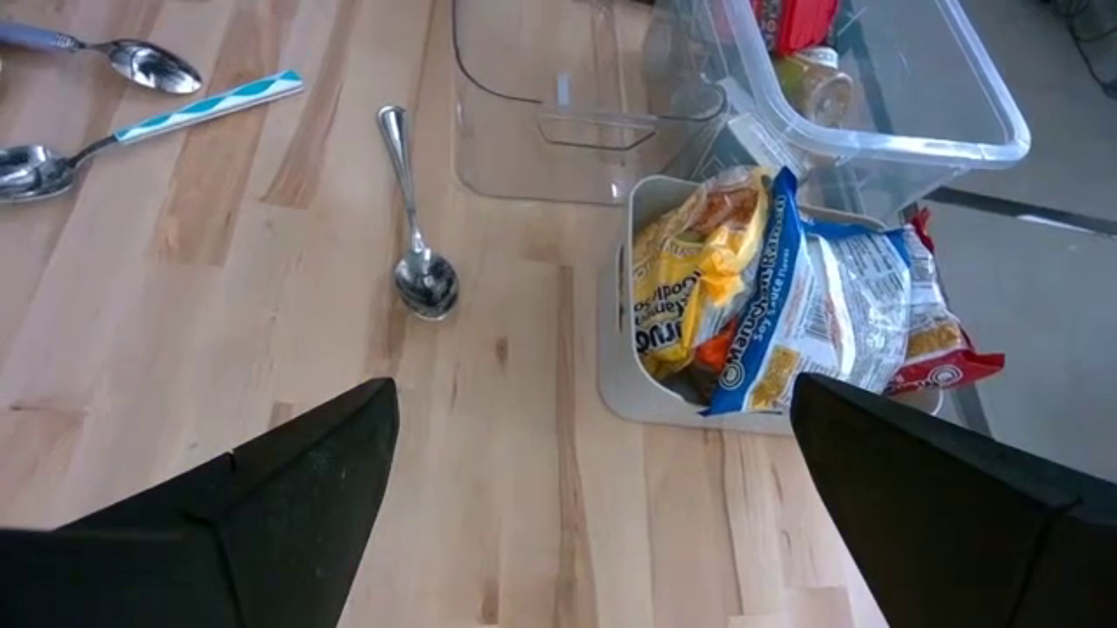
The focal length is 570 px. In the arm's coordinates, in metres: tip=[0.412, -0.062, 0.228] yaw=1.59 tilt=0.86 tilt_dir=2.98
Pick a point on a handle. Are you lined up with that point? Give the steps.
Handle: pixel (257, 93)
Spot straight below the gripper: (485, 538)
Gap right in the image ~ -0.174 m
Gap up in the image ~ 0.274 m
Image right, in the arm's axes = (cos(yaw), sin(yaw)) = (cos(1.59), sin(1.59)) = (-0.019, 1.000)
Image up, in the arm's axes = (-sin(yaw), cos(yaw)) = (-1.000, -0.019)
Move = gap right * image right + gap up * image up = -0.174 * (-0.019, 1.000) + 0.274 * (-1.000, -0.019) = (-0.271, -0.179) m
Target = tip + move = (0.412, -0.062) + (-0.271, -0.179) = (0.141, -0.241) m
Distance to move = sqrt((-0.271)**2 + (-0.179)**2) = 0.325 m
Lined up (within 0.02 m)? 0.325 >= 0.02, so no
